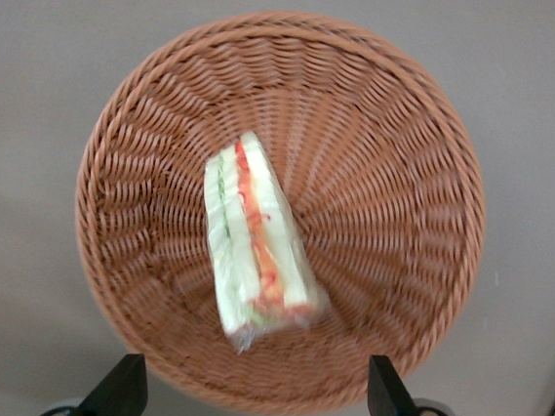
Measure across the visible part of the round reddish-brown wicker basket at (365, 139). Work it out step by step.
Physical size ≈ 28.7 cm
Edge pixels: (77, 213), (483, 213)
Size in the image = 483 − 77 = 406 px
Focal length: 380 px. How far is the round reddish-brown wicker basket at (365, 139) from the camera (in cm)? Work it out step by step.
Depth = focal length × physical size / size in the image = 380 × 28.7 / 406 = 26.9 cm
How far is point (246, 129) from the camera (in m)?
0.294
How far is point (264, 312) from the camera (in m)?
0.204
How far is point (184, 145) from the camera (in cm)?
30.0
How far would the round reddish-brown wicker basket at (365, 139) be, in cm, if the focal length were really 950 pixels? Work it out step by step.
Depth = focal length × physical size / size in the image = 950 × 28.7 / 406 = 67.2 cm
